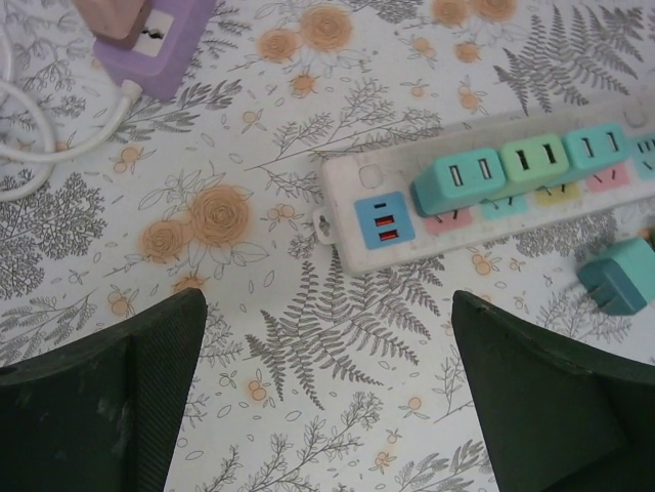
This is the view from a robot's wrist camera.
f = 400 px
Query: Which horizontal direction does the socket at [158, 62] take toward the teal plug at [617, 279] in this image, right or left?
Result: right
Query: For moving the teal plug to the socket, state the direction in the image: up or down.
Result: up
